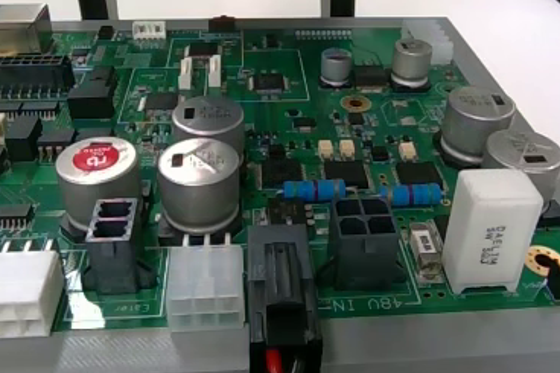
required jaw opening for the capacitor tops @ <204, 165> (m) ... 0.017
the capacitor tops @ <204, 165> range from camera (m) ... 0.133
